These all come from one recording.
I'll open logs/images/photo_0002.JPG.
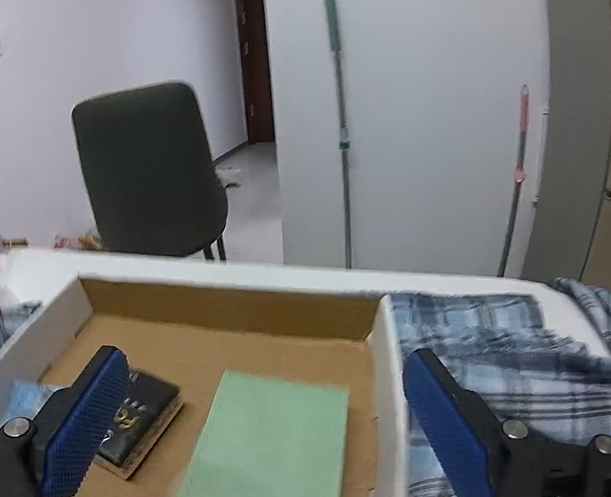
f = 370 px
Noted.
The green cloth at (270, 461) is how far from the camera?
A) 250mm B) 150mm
B
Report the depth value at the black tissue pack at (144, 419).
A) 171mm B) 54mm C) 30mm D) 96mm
A
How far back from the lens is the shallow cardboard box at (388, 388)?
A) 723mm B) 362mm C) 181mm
C
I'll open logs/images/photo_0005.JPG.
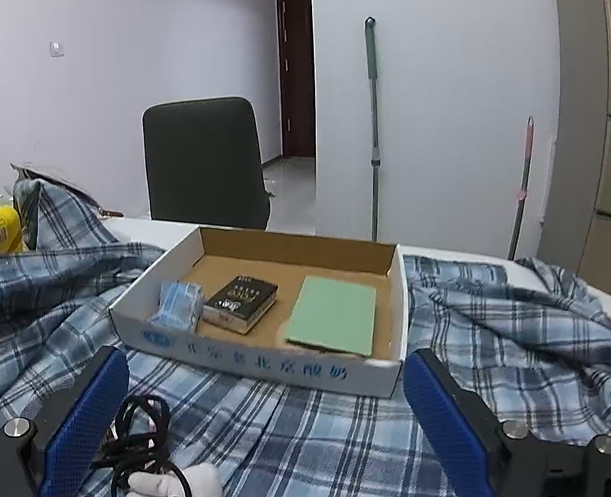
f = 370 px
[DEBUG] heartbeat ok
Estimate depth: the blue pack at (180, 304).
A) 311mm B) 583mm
A
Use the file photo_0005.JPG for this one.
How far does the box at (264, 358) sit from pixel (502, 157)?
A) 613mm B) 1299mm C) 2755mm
B
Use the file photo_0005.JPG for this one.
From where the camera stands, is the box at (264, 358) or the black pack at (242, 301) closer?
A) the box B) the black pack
A
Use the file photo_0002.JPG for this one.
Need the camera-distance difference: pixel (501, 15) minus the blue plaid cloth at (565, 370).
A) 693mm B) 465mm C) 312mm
A
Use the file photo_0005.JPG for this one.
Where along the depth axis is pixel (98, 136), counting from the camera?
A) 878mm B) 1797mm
B
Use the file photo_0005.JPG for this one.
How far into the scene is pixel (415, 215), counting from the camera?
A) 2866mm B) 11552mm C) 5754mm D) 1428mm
D
